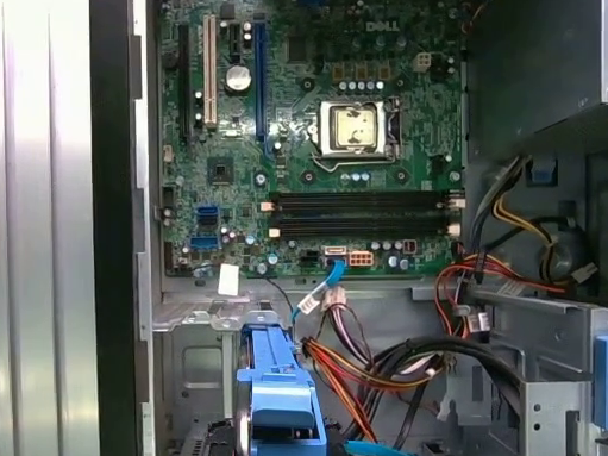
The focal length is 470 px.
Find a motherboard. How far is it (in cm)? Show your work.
Location: (311, 131)
Edge pixels: (162, 125), (461, 125)
Apparent size = 461 - 162 = 299 px
Physical size: about 24.6 cm
Depth = focal length * physical size / apparent size = 470 * 24.6 / 299 = 38.7 cm
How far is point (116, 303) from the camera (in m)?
0.23
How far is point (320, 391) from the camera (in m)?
0.40
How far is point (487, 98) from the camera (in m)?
0.36
